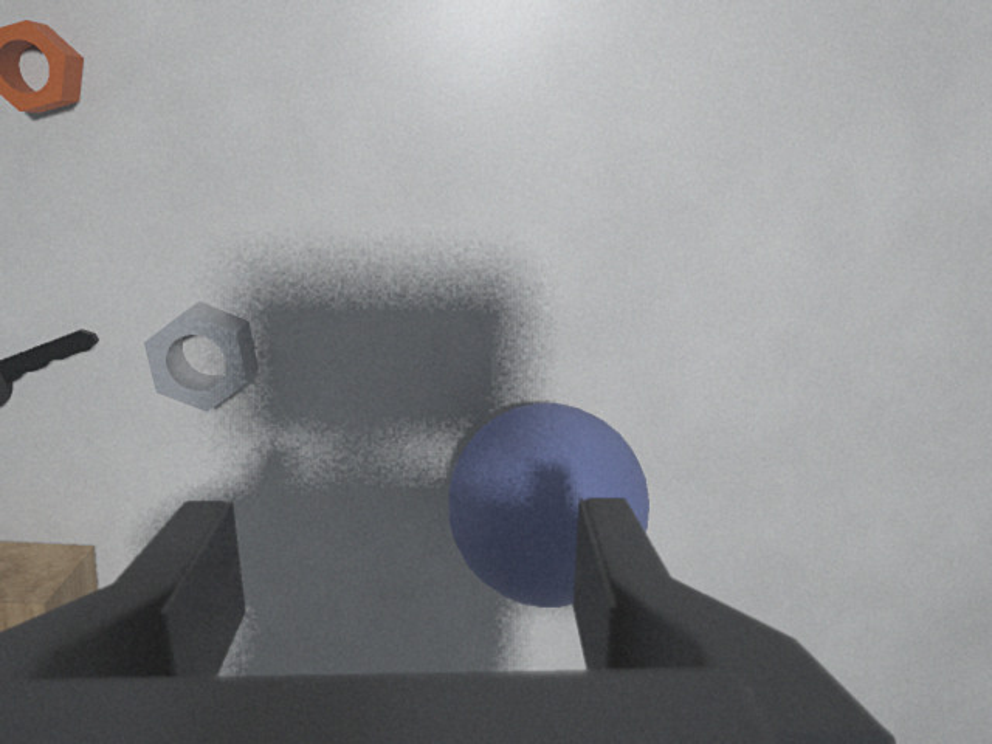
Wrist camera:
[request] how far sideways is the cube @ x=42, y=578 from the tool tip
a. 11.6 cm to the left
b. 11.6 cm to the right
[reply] a
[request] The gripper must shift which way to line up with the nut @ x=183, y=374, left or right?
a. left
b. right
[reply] a
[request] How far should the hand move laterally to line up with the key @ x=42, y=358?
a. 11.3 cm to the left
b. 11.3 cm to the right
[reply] a
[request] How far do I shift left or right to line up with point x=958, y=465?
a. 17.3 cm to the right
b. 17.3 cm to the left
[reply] a
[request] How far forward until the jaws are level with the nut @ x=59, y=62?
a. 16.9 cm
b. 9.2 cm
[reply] b
